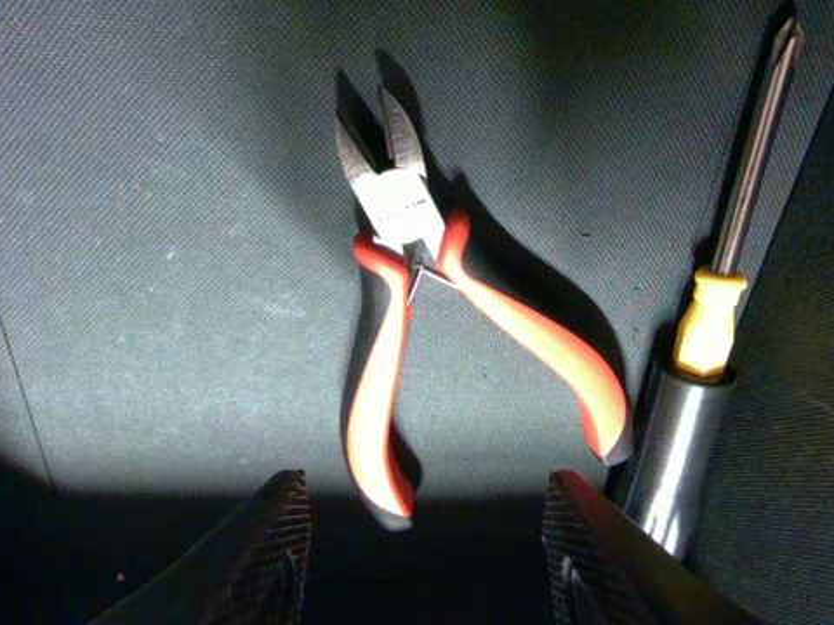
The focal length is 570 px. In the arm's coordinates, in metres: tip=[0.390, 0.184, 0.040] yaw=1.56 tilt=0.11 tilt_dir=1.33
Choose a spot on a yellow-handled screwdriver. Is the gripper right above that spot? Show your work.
Yellow-handled screwdriver: at (725, 261)
Where the gripper would land: (405, 362)
Offset right in the picture ≈ 0.074 m
Offset up in the picture ≈ 0.027 m
Picture right, in the arm's axes = (cos(yaw), sin(yaw)) = (cos(1.56), sin(1.56)) = (0.011, 1.000)
Picture up, in the arm's axes = (-sin(yaw), cos(yaw)) = (-1.000, 0.011)
Move = offset right * picture right + offset up * picture up = 0.074 * (0.011, 1.000) + 0.027 * (-1.000, 0.011) = (-0.026, 0.074) m
Goal = tip + move = (0.390, 0.184) + (-0.026, 0.074) = (0.364, 0.258) m
Distance to move = sqrt((-0.026)^2 + 0.074^2) = 0.078 m
Lined up (within 0.02 m)? 0.078 >= 0.02, so no
